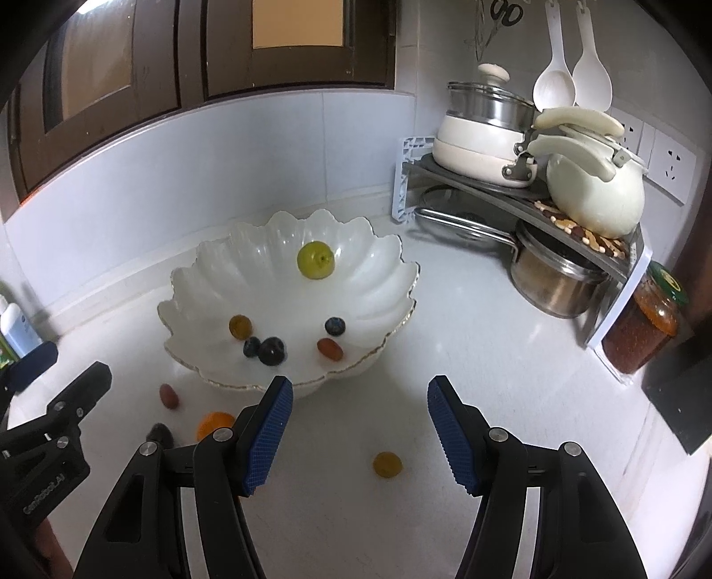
From where this photo was taken, how far away is the spot at pixel 410,88? In mm, please. Digits only. 396
What's the range from the camera to the spot at pixel 151,225? In mm, please. Digits only. 315
Straight-line distance, the spot at pixel 445,273 to the spot at pixel 334,304? In mm, please. Digits only. 178
Give the 3D distance separating the spot at pixel 151,225 and the spot at pixel 333,197. In mm, please. Digits only. 315
how far apart the spot at pixel 410,88 and the spot at pixel 194,120
In mm, please. Digits only. 387
So which is further, the spot at pixel 194,120 or the spot at pixel 333,197? spot at pixel 333,197
